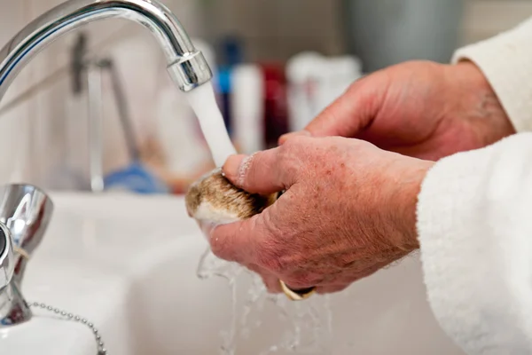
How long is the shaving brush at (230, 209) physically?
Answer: around 8.8 cm
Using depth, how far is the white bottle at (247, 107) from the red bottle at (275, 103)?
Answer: around 10.2 cm
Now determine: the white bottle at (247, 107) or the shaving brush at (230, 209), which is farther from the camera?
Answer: the white bottle
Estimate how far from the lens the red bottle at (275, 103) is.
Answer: around 117.2 cm
